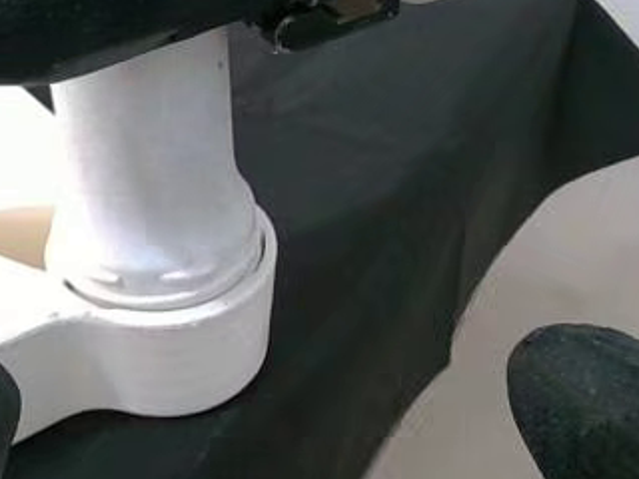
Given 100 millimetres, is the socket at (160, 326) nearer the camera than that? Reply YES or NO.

NO.

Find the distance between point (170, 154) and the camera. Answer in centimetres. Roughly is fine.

About 19 centimetres.

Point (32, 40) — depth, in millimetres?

About 109 millimetres.

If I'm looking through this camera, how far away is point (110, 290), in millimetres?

About 204 millimetres.

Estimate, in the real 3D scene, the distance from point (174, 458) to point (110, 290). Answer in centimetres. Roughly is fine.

About 5 centimetres.

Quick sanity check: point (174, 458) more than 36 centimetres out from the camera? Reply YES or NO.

NO.

